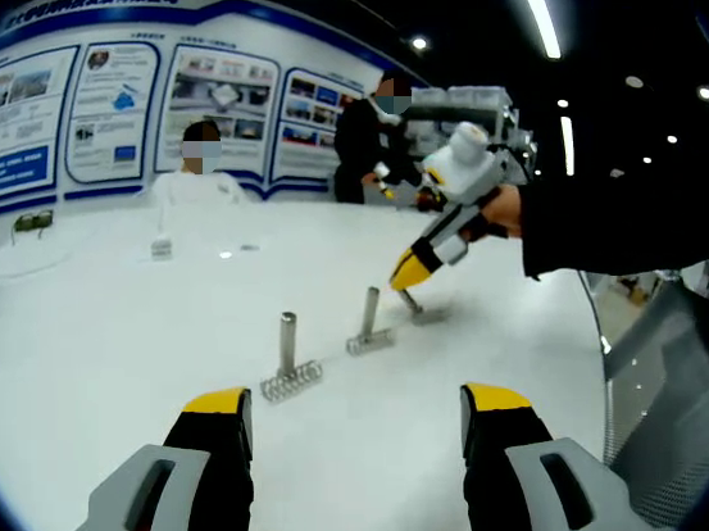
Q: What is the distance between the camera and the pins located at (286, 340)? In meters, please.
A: 0.19 meters
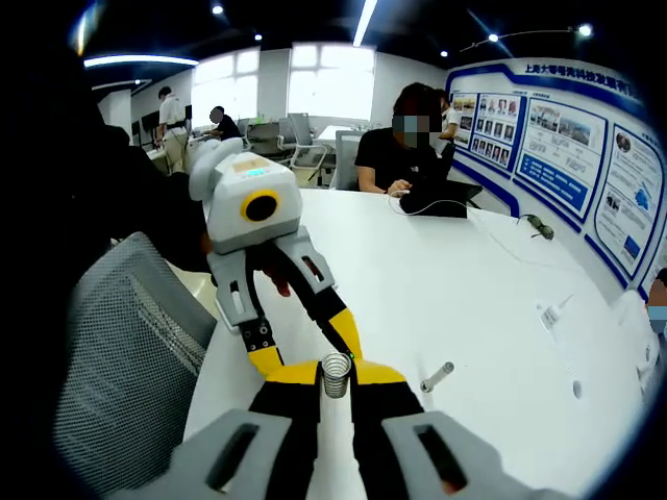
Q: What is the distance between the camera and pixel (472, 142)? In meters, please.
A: 2.70 meters
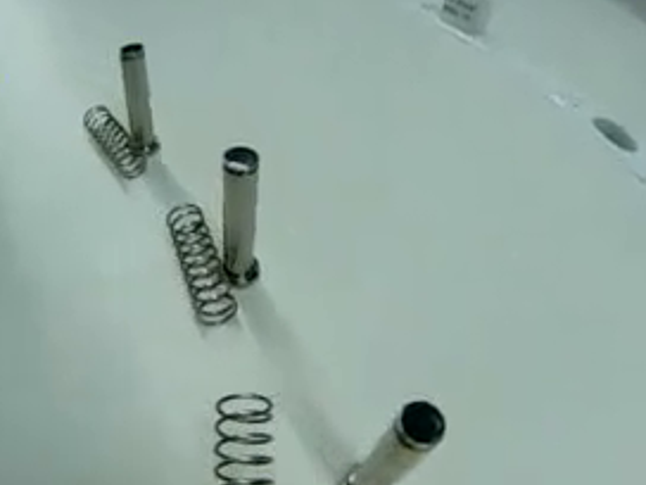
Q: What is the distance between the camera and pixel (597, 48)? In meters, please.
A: 0.49 meters
